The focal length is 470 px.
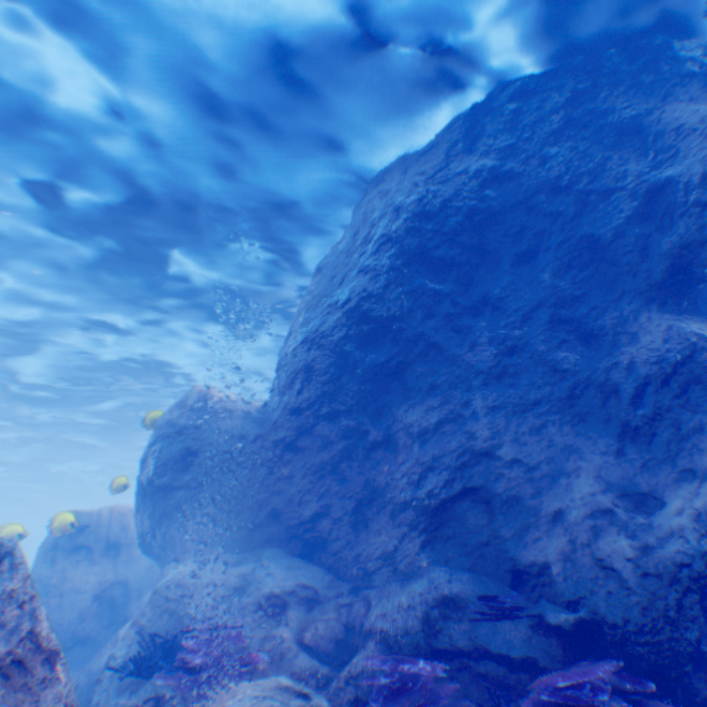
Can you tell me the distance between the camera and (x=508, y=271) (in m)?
8.70

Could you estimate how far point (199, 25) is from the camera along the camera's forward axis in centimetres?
786

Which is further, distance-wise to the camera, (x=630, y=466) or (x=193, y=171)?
(x=193, y=171)

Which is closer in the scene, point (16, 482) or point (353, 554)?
point (353, 554)

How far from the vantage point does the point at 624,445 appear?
689 centimetres

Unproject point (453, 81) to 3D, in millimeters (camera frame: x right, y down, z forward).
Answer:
(1949, -5262, 8841)

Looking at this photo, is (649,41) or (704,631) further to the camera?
(649,41)

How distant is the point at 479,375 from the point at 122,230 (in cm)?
988

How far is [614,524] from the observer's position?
6050 mm

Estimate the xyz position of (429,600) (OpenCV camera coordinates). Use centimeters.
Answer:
(115, 364, 688)

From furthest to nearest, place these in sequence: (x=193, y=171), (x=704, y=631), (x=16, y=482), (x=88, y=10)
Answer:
(x=16, y=482)
(x=193, y=171)
(x=88, y=10)
(x=704, y=631)

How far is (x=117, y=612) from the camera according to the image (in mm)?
12208

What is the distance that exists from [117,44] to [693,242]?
9837 millimetres

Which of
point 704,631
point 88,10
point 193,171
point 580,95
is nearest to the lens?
point 704,631

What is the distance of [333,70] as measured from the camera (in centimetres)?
862

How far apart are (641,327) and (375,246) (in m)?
4.98

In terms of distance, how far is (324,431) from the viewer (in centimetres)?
908

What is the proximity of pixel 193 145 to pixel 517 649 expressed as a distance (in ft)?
35.2

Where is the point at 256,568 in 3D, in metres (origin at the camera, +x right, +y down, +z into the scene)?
(-1.74, 3.96, 8.86)

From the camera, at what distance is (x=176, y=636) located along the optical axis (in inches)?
285

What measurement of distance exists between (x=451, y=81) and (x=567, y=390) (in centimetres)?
624

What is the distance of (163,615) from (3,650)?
3.48 metres

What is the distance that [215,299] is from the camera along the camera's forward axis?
16.0m
